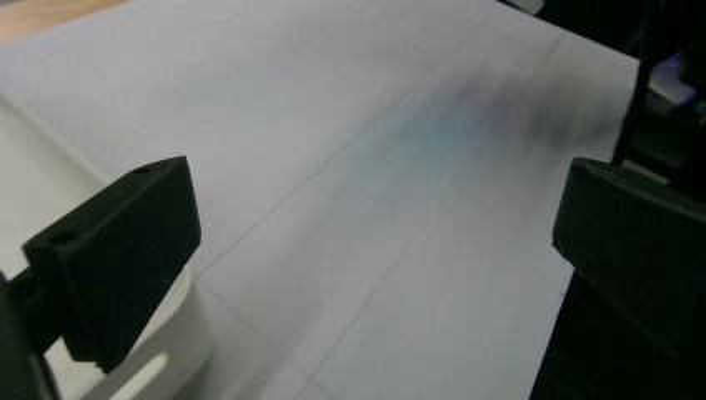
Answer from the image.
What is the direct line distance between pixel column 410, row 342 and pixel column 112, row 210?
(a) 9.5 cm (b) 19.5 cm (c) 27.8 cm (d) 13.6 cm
(b)
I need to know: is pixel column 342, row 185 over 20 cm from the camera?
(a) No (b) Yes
(b)
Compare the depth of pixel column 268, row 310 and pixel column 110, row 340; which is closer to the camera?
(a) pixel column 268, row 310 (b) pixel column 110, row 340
(b)
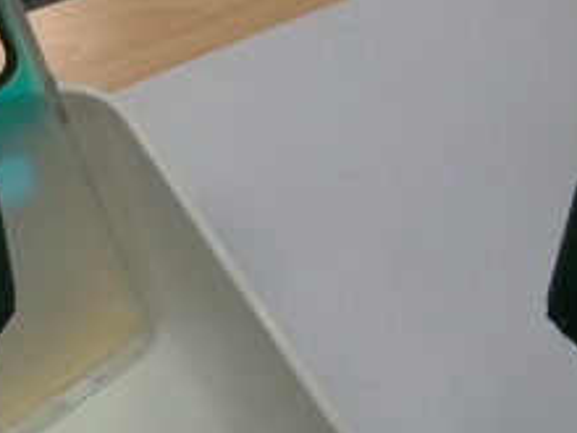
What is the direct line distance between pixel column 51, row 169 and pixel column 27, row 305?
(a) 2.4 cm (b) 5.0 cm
(b)
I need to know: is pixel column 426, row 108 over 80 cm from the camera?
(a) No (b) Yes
(a)
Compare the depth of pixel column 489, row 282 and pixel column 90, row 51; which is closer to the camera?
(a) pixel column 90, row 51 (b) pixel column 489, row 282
(b)
